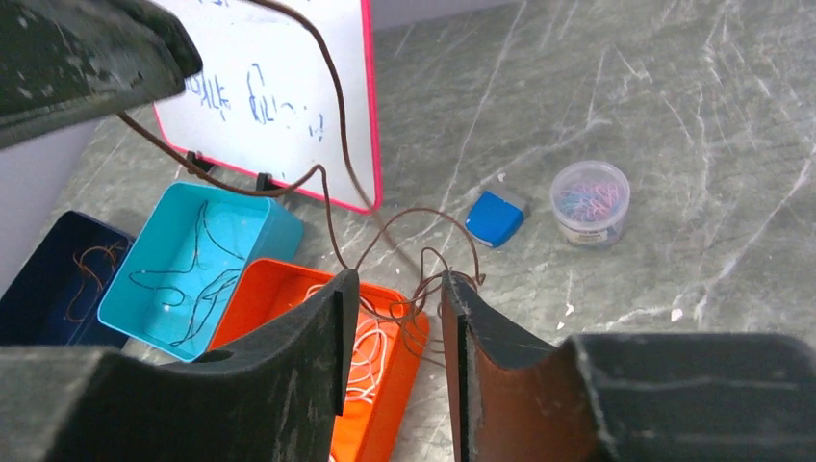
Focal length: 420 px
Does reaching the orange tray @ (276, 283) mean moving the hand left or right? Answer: Left
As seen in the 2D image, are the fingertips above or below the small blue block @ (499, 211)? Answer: Below
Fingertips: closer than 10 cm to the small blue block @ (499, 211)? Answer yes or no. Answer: No
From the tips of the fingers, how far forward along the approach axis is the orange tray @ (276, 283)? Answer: Around 16 cm
